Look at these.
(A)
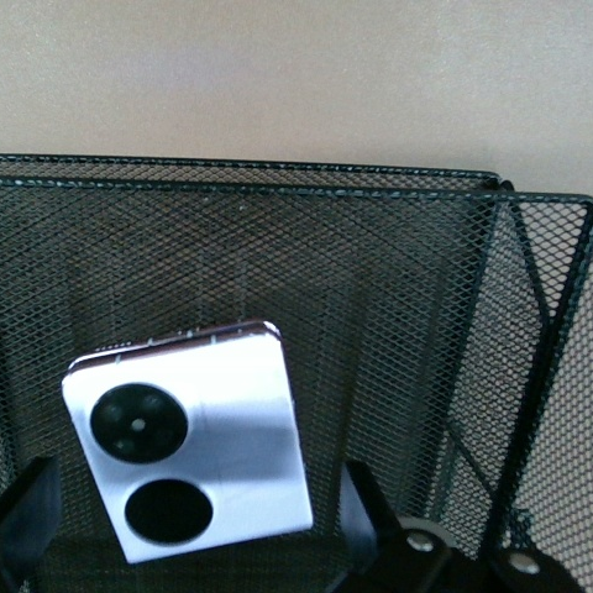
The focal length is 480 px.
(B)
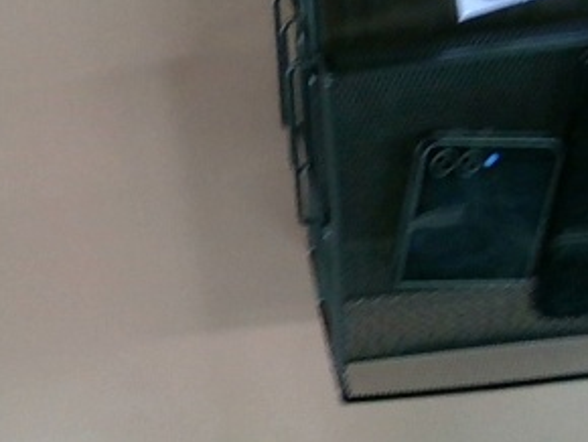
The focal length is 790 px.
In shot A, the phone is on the left.
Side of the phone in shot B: right.
